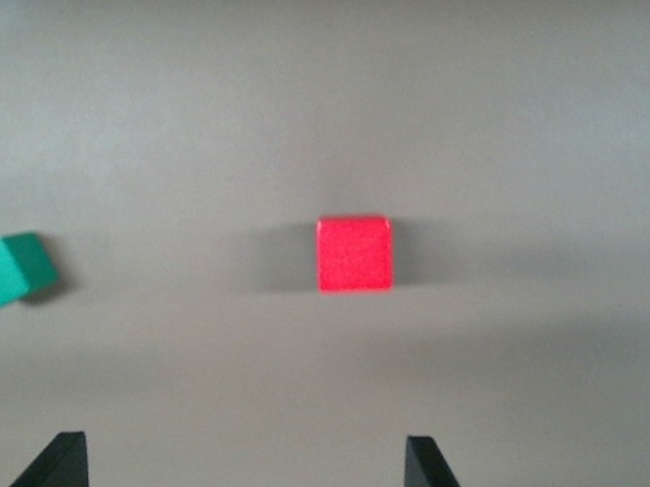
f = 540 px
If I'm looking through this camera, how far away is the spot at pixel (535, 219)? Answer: I'd estimate 46.0 centimetres.
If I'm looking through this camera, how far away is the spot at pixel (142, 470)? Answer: I'd estimate 49.1 centimetres.
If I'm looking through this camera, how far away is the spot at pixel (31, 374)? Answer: I'd estimate 48.3 centimetres.
